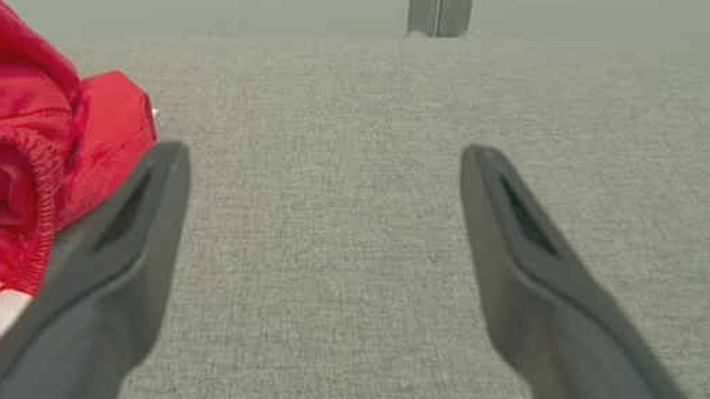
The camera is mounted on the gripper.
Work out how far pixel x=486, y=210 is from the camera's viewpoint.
Close to 0.095 m.
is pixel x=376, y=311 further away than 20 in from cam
Nope
